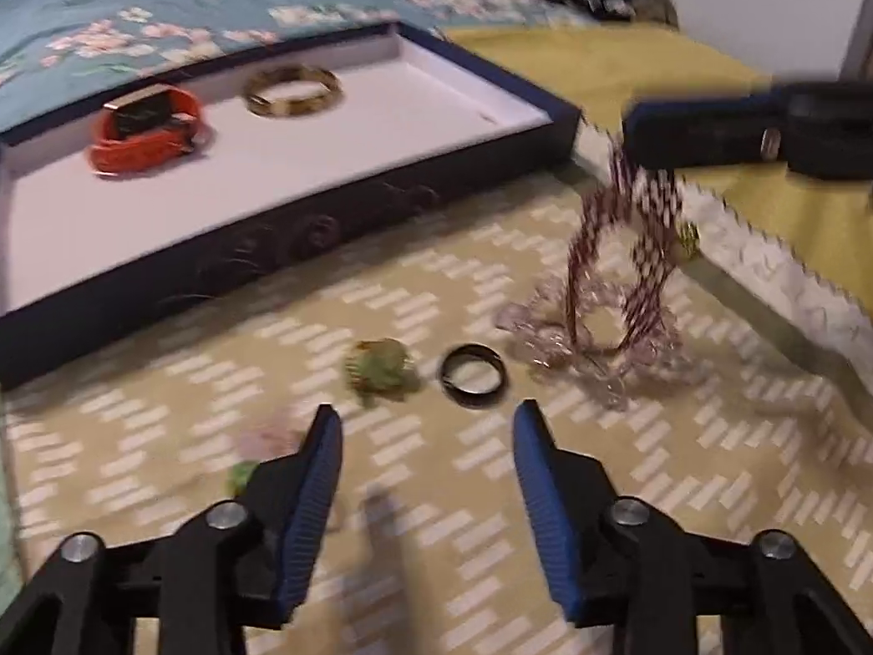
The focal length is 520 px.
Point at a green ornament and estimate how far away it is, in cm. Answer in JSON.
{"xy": [381, 370], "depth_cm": 16.0}
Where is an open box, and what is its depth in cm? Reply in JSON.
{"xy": [271, 241], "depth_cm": 18.5}
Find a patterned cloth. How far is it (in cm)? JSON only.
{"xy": [421, 583], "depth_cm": 11.8}
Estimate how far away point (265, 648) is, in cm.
10.0
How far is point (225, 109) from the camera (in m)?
0.297
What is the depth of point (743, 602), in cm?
5.9
